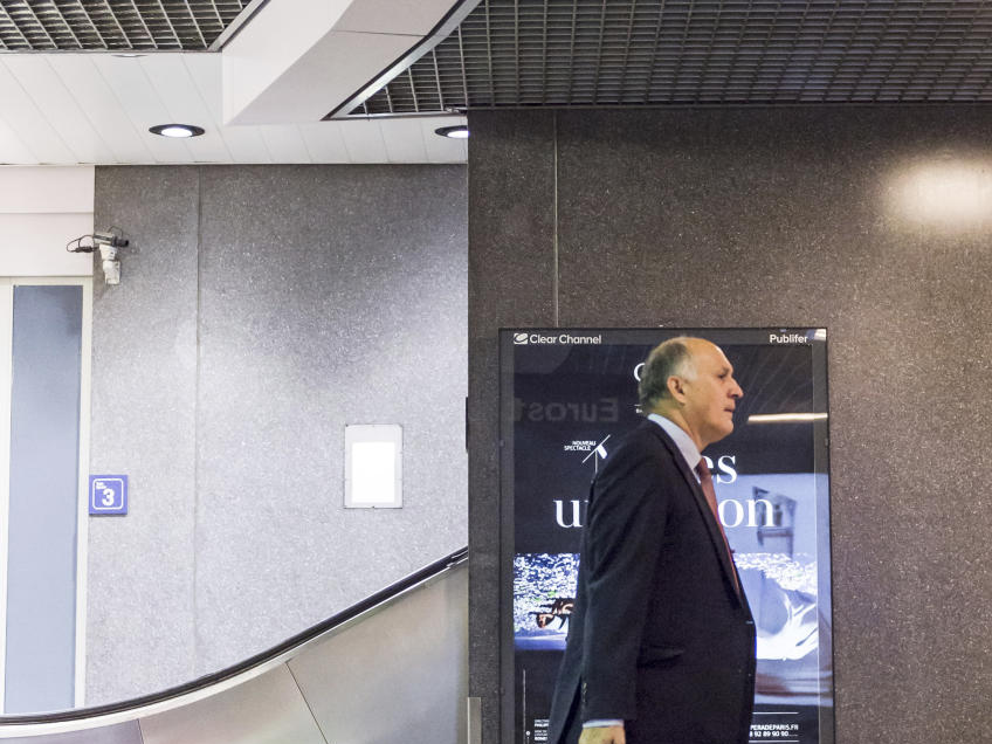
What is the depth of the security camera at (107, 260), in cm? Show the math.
Opposite edges: (67, 244), (129, 244)
True span ≈ 30.0 cm
Span in pixels = 129 - 67 = 62 px
Focal length ≈ 1750 px
Distance = focal length * true span / span in pixels = 1750 * 30.0 / 62 = 846.8 cm
